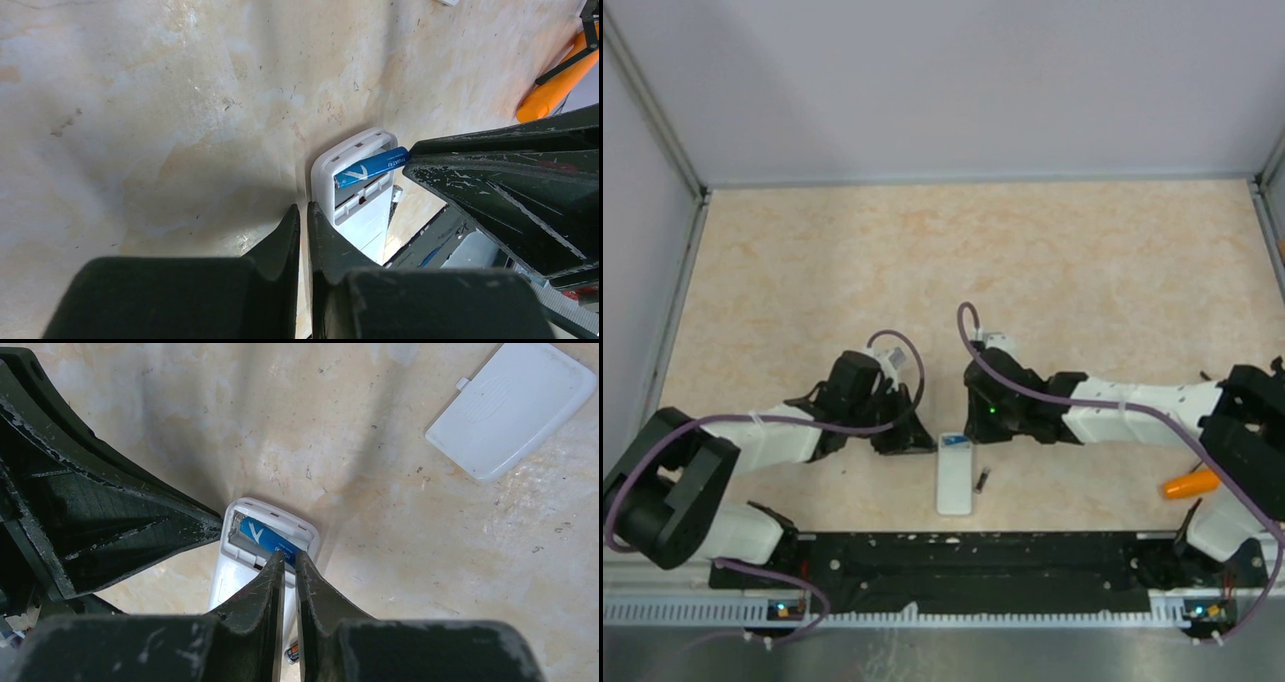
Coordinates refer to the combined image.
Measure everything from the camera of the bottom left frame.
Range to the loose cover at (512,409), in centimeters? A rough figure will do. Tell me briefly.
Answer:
In this image, the depth of the loose cover at (512,409) is roughly 12 cm.
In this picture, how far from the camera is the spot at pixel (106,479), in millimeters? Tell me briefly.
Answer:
Measured from the camera, the spot at pixel (106,479) is 129 mm away.
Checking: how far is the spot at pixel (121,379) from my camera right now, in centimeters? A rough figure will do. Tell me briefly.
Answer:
The camera is separated from the spot at pixel (121,379) by 19 cm.
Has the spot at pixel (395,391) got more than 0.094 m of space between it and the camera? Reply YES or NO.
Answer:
YES.
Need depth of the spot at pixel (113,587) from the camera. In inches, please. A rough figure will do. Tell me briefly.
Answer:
The spot at pixel (113,587) is at a depth of 10 in.
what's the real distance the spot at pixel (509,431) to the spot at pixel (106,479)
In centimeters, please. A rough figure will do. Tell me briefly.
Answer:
distance from the spot at pixel (509,431) to the spot at pixel (106,479) is roughly 16 cm
